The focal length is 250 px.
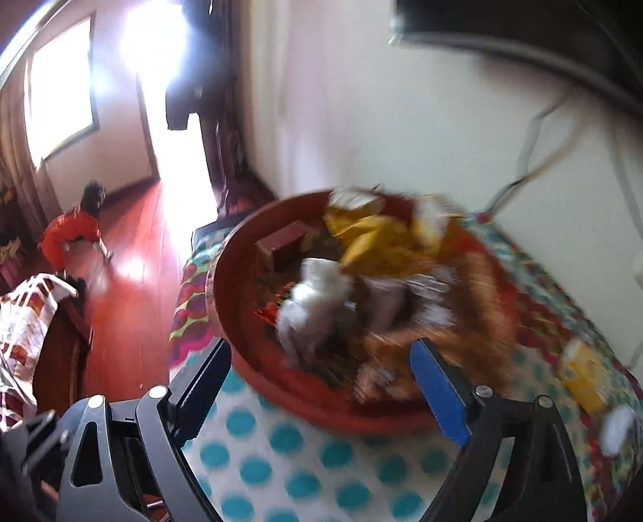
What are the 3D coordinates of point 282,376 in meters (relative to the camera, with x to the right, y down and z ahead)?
(-0.031, 0.083, 0.185)

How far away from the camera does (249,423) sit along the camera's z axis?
0.509ft

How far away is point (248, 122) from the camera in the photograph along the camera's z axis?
5.440 ft

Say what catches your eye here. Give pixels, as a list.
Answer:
- yellow packet (583, 374)

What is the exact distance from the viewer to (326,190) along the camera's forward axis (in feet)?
1.136

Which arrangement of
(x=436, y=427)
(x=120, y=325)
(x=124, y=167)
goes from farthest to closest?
(x=124, y=167)
(x=120, y=325)
(x=436, y=427)

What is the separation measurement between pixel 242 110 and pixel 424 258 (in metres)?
2.188

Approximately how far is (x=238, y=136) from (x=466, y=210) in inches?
86.45

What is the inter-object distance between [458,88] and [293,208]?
1.282ft

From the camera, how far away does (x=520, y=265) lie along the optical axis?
11.52 inches

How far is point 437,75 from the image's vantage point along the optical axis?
33.3cm

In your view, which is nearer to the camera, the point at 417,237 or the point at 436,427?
the point at 436,427

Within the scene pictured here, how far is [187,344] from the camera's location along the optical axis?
201 mm

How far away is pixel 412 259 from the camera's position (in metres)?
0.229

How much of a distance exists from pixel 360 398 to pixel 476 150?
1.466 ft

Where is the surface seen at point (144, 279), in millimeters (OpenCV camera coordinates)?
(-1015, 37, 1165)

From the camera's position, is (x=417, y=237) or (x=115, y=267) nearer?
(x=417, y=237)

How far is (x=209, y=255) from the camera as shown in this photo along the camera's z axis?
0.294 metres
